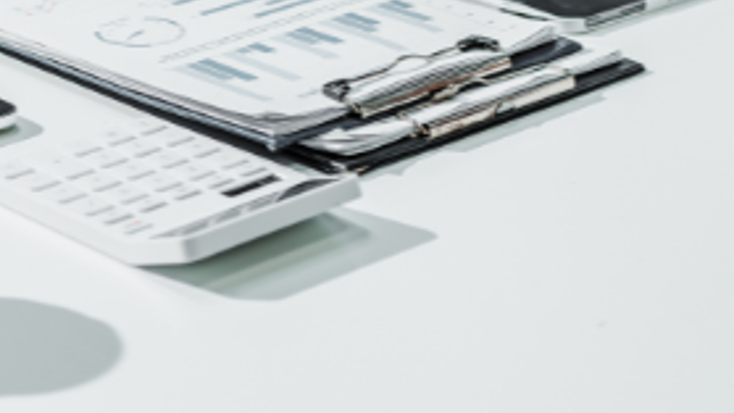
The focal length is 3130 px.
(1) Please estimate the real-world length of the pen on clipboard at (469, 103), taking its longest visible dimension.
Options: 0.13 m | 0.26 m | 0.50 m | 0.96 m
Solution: 0.13 m
